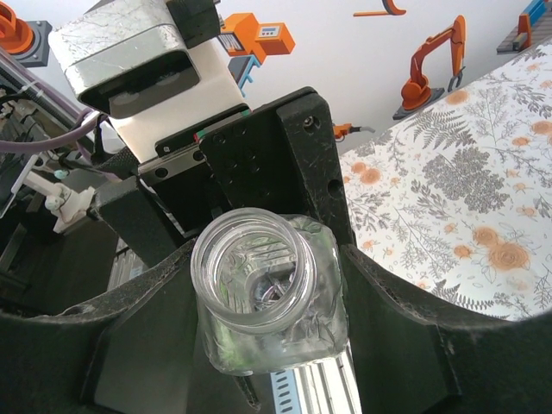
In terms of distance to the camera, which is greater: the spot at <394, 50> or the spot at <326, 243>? spot at <394, 50>
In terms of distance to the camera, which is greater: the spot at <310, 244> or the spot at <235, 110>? spot at <235, 110>
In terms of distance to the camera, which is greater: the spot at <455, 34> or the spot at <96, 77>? spot at <455, 34>
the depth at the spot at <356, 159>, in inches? 28.7
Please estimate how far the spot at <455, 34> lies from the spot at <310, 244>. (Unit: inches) 29.2
